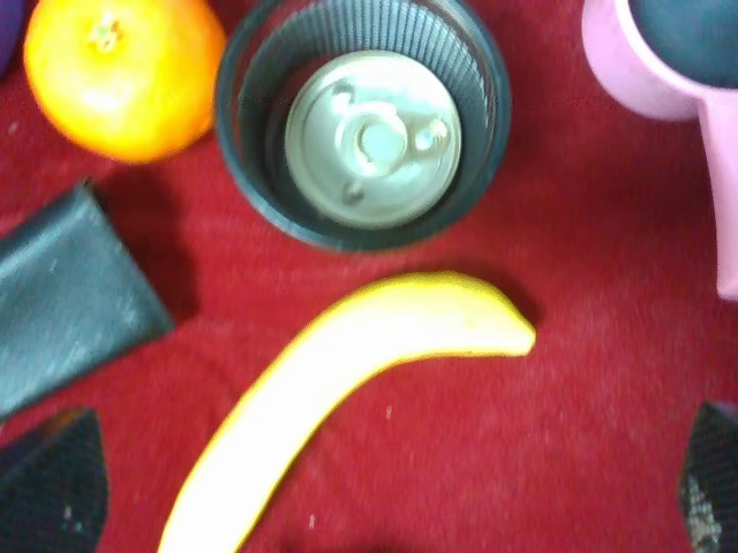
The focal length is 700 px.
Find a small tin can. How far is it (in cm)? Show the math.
Location: (373, 133)
Endpoints: (285, 139), (460, 139)
Apparent span = 460 - 285 = 175 px
Actual span ~ 6.8 cm
Depth = focal length * actual span / apparent span = 700 * 6.8 / 175 = 27.2 cm
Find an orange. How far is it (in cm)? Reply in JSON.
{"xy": [121, 72], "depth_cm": 24.9}
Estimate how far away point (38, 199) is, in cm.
30.3
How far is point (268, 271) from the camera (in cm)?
30.5
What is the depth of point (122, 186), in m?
0.303
